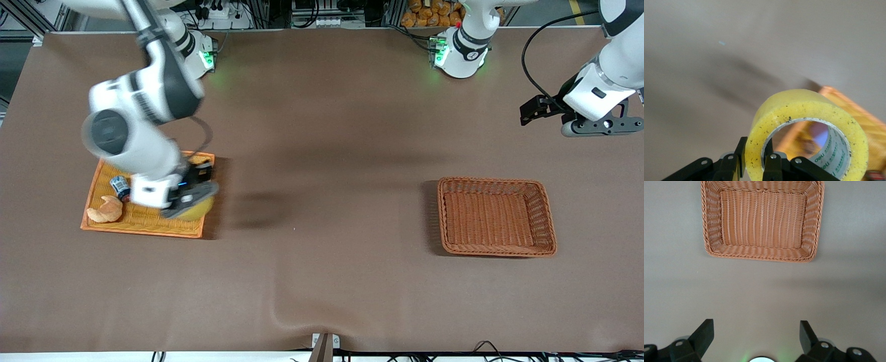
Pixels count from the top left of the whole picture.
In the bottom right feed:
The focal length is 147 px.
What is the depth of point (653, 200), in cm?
48.0
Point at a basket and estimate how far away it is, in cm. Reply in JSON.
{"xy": [761, 254], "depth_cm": 46.1}
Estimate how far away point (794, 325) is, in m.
0.57
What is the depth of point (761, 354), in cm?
60.8
